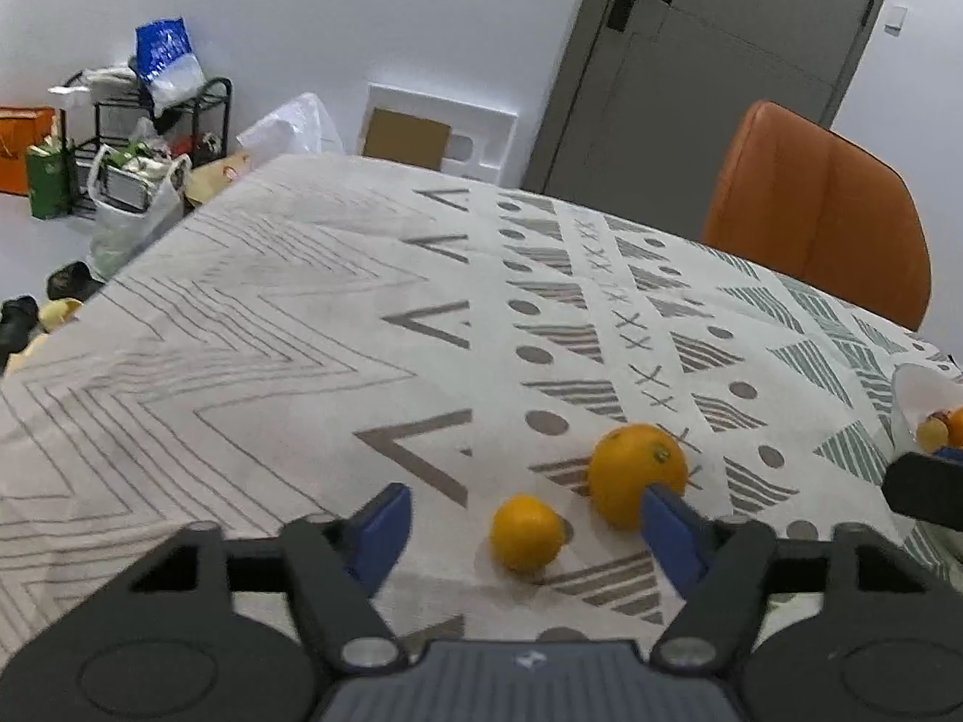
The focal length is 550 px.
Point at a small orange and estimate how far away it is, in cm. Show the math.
Pixel: (527, 532)
Edges: (498, 565), (550, 507)
Apparent size = √((550 - 498)² + (565 - 507)²) = 78 px
True size ≈ 2.6 cm
Distance = focal length × true size / apparent size = 550 × 2.6 / 78 = 18.3 cm
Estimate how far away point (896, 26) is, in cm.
113.2
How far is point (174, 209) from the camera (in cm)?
125.2
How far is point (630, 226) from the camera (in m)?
0.461
